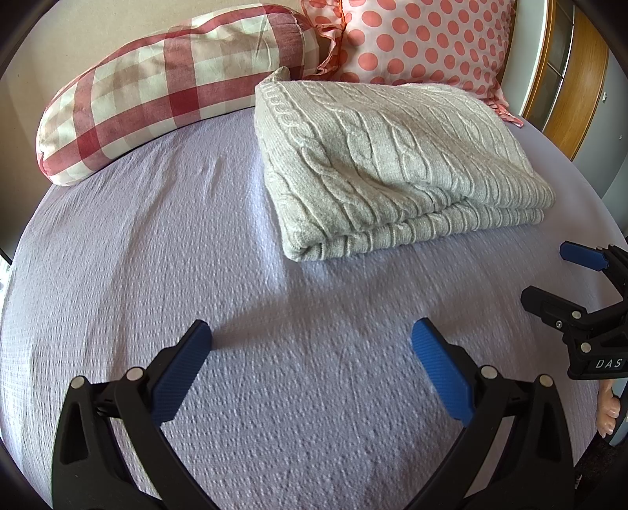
What's the distance to the point at column 391, row 313 from the camera position? Roughly is fine.
12 centimetres.
How big is the depth gap between the point at column 337, row 58 and the point at column 180, row 94? Roughly is fine.
Looks like 5 centimetres.
camera to the point at column 401, row 408 distance pls
Roughly is fine.
9 centimetres from the camera.
The point at column 265, row 454 or the point at column 470, row 210, which one's closer?
It's the point at column 265, row 454.
How far off is the point at column 210, row 86 from whoever took this picture? Roughly is fine.
Maybe 21 centimetres.
How far does the point at column 265, row 454 sit from the point at column 401, row 408? Roughly is fine.
It's about 7 centimetres.
